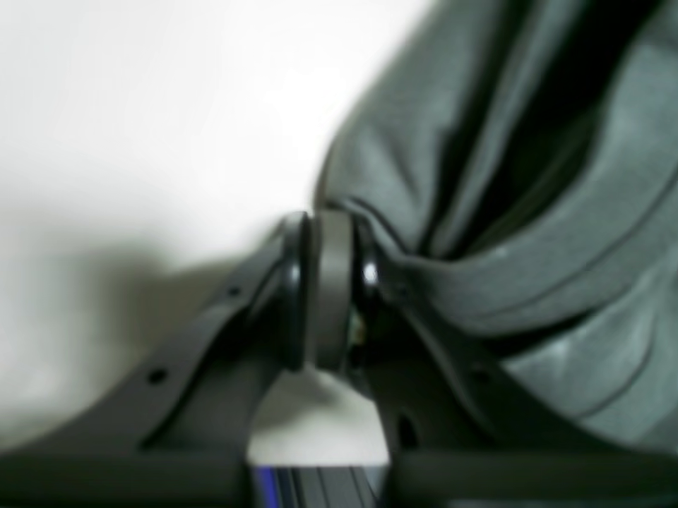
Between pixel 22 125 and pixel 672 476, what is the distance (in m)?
0.124

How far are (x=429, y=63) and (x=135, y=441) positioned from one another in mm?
99

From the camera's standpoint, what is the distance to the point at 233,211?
4.01 inches

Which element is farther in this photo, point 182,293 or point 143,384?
point 182,293

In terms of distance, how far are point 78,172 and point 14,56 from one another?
0.084ft

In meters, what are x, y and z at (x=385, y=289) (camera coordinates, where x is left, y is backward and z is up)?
(-0.010, -0.089, -0.008)

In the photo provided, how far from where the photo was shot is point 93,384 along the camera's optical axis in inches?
4.87

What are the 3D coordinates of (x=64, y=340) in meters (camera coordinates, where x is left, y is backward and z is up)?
(0.084, -0.113, -0.026)

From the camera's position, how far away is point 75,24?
74mm

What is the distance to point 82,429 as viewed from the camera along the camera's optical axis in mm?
51

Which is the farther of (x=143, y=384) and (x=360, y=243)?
(x=360, y=243)

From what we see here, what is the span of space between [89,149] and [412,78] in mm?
79

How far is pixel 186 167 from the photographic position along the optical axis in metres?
0.093

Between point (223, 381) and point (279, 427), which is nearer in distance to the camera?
point (223, 381)

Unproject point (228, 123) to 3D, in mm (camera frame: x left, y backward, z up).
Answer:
(26, -90, 31)

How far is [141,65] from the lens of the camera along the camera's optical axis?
0.080 meters

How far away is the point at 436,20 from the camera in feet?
0.299

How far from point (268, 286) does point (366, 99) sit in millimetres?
52

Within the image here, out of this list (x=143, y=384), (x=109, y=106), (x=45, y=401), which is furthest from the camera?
(x=45, y=401)

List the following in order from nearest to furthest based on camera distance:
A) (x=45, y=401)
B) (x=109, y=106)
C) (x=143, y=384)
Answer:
(x=143, y=384), (x=109, y=106), (x=45, y=401)

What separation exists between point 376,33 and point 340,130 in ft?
0.075

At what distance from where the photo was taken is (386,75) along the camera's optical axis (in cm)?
9.5

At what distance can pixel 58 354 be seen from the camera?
0.115 meters
